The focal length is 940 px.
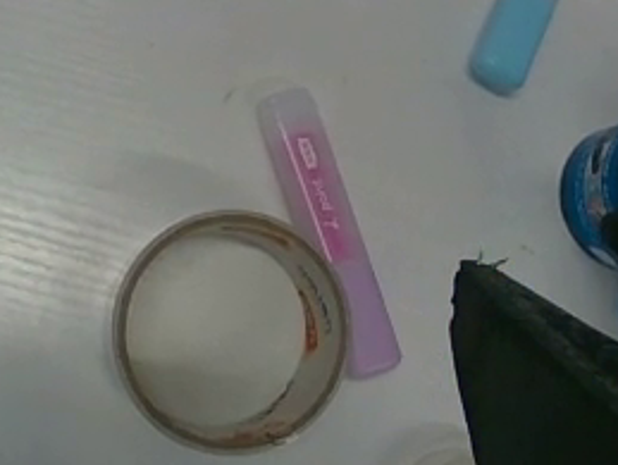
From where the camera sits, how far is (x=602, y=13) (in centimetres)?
43.2

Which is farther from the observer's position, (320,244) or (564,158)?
(564,158)

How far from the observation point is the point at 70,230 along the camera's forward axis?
35.7 cm

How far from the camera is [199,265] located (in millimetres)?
369

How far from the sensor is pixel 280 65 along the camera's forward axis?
38.7cm

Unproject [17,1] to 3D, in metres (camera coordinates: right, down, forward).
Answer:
(-0.116, -0.092, 0.359)

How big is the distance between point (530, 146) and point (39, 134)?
0.21m

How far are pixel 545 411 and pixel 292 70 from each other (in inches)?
11.65

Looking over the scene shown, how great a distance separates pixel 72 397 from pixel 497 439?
255mm

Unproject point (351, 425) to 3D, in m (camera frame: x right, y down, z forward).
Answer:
(0.016, 0.077, 0.382)

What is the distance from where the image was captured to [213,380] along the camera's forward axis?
36.7 cm

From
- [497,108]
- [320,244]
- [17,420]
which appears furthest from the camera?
[497,108]

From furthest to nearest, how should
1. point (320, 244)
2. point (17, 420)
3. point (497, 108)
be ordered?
1. point (497, 108)
2. point (320, 244)
3. point (17, 420)

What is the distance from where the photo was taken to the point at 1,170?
352 millimetres

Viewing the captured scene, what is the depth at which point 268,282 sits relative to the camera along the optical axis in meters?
0.38

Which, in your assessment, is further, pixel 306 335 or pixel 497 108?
pixel 497 108

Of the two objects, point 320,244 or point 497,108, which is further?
point 497,108

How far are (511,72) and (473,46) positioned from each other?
0.02m

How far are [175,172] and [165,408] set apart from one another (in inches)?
3.62

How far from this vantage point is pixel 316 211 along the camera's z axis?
1.219 ft

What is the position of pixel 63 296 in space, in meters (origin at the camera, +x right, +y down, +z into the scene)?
(-0.094, 0.025, 0.354)

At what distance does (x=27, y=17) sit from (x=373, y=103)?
0.15 meters

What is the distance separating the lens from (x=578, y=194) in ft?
1.31
